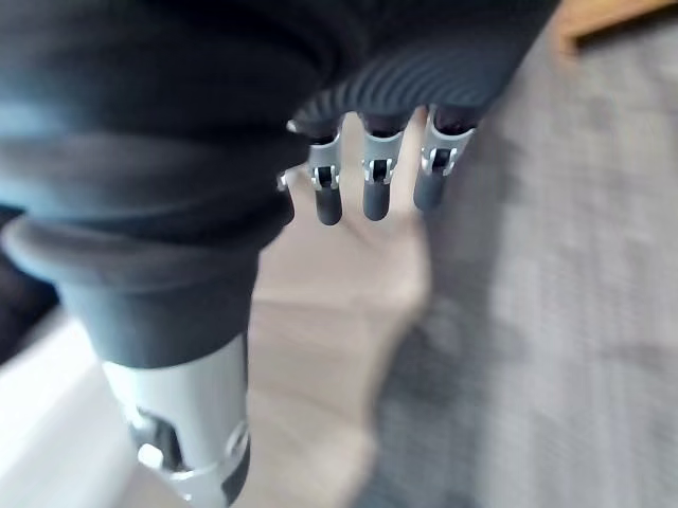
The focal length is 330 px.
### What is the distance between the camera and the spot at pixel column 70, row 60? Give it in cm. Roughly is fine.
4 centimetres

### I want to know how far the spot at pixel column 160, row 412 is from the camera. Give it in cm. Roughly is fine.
8 centimetres

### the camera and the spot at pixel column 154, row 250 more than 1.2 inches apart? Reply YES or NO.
YES

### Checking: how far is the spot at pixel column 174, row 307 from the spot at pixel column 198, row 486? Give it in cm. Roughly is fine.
6 centimetres

